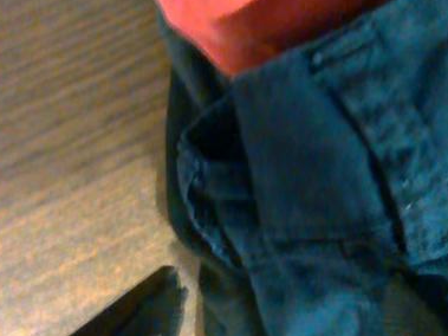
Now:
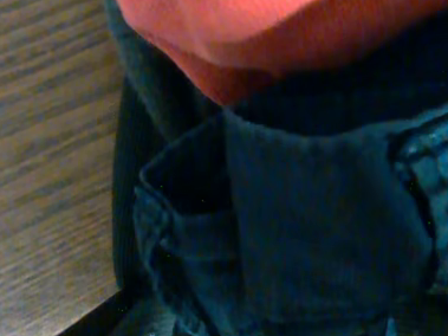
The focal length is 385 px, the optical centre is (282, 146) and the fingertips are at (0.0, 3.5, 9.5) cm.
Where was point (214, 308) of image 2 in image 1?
[236, 237]
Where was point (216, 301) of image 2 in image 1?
[237, 230]
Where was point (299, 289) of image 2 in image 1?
[292, 207]
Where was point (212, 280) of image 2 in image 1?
[233, 214]
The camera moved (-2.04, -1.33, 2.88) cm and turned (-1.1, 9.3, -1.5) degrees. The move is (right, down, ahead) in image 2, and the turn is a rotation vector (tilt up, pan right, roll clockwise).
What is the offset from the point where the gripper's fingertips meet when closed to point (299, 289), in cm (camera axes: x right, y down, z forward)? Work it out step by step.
Same point in image 1: (292, 207)
Lens distortion: small
With the camera's turn undone = (292, 207) rotated by (1.1, -9.3, 1.5) degrees = (228, 199)
Disparity in y = 199 - 289 = -90 px
Pixels from centre = 199 - 146 = 53 px
Depth = (focal length * move down - pixels from centre * move ahead) / disparity = (385 * (-1.33) - 53 * 2.88) / (-90) = (-512.05 - 152.64) / (-90) = -664.69 / (-90) = 7.4 cm
Right of the camera = (x - centre x) * depth / focal length = (299 - 282) * 7.4 / 385 = 0.3 cm
Down from the camera = (y - centre y) * depth / focal length = (289 - 146) * 7.4 / 385 = 2.7 cm
Offset = (right, down, depth) - fingertips = (0.3, 2.7, 7.4) - (0.0, 3.5, 9.5) = (0.3, -0.8, -2.1) cm
If I closed now, would that point be between the fingertips? maybe
